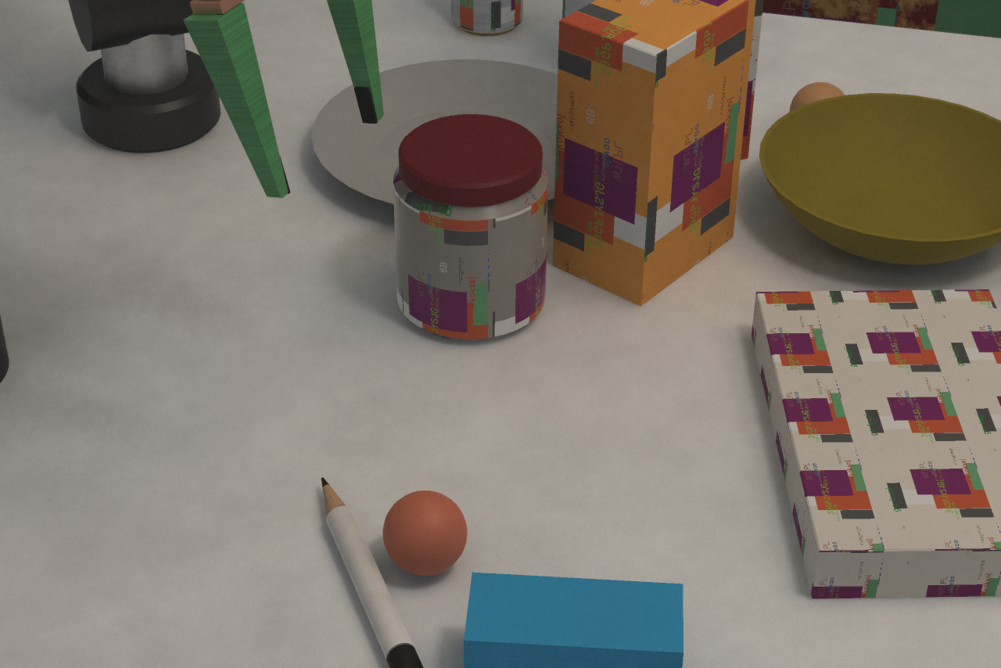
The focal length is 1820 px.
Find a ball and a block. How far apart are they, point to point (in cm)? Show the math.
Ball: pixel (425, 533), depth ≈ 85.6 cm
Block: pixel (572, 623), depth ≈ 80.2 cm
Difference across the image ≈ 7.5 cm
Depth difference = 85.6 − 80.2 = 5.4 cm
Distance = √(difference across the image² + depth difference²) = √(7.5² + 5.4²) = 9.2 cm
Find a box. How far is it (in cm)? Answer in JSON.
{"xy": [648, 138], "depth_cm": 100.0}
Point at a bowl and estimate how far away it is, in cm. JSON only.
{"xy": [890, 175], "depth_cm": 117.4}
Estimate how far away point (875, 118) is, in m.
1.18
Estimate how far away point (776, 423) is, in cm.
96.3
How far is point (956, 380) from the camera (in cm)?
95.8
